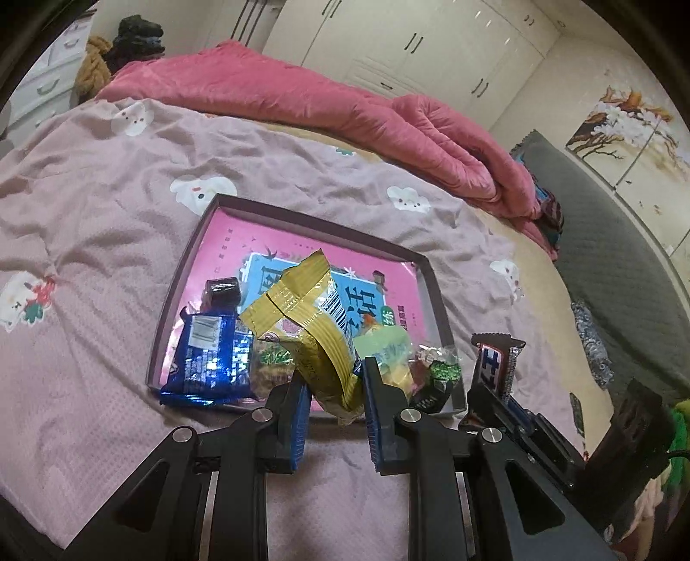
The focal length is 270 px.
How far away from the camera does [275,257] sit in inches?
11.61

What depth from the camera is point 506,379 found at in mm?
150

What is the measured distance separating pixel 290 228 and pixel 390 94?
2.514m

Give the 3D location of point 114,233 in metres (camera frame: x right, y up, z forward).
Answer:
(-0.237, 0.065, 0.200)

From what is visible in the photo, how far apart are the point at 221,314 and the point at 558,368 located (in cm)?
61.1

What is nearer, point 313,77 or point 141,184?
point 141,184

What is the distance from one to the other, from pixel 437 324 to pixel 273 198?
280 mm

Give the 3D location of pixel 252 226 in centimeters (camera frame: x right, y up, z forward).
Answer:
(-10.5, 8.3, 30.2)

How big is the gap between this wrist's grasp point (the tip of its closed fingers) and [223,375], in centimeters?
8.4

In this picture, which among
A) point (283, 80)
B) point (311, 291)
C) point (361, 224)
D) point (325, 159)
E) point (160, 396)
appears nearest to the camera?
point (311, 291)

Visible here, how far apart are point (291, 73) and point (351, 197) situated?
1.893ft

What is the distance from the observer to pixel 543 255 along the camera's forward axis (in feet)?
3.460

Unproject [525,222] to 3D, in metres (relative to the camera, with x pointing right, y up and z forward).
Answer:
(0.943, 0.371, 1.082)

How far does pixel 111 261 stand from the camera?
19.7 cm

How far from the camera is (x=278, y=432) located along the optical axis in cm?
7.4

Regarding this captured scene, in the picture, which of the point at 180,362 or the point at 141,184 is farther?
the point at 141,184

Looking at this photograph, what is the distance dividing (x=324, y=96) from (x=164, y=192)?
51.6 cm

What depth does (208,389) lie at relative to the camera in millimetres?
153

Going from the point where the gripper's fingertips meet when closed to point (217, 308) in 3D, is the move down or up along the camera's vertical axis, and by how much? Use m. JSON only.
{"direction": "up", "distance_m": 0.024}

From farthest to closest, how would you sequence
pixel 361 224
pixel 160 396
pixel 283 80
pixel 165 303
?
pixel 283 80
pixel 361 224
pixel 165 303
pixel 160 396

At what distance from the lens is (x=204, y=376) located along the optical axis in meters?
0.151

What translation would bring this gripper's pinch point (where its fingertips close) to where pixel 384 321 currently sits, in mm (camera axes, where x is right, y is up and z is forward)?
(53, 5, 180)

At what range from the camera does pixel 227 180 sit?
0.323m

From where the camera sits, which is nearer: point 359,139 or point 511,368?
point 511,368

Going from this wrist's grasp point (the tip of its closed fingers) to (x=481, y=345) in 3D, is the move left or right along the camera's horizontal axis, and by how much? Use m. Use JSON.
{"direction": "right", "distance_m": 0.100}

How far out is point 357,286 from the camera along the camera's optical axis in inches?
12.68

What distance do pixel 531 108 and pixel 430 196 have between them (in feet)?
8.351
